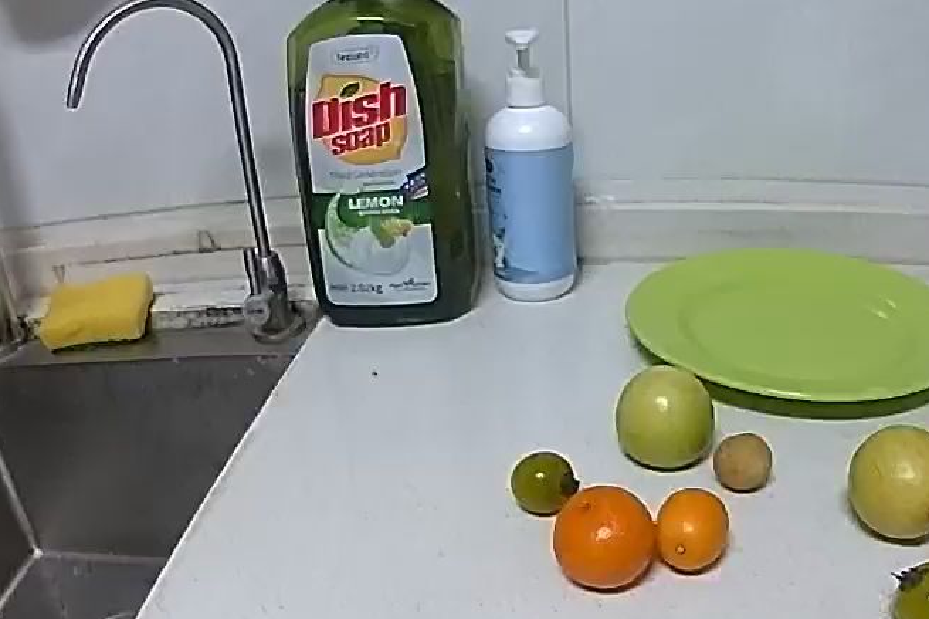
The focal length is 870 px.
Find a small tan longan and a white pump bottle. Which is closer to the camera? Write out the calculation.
Small tan longan: at (742, 463), depth ≈ 40.1 cm
White pump bottle: at (532, 200), depth ≈ 57.0 cm
Depths: 40.1 < 57.0
Closer to the camera: small tan longan
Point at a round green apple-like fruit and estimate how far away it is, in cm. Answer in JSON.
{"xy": [664, 416], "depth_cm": 41.1}
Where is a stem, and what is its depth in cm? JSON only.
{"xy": [909, 578], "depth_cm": 31.8}
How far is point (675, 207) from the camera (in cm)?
65.4
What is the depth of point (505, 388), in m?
0.505
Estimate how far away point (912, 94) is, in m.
0.609
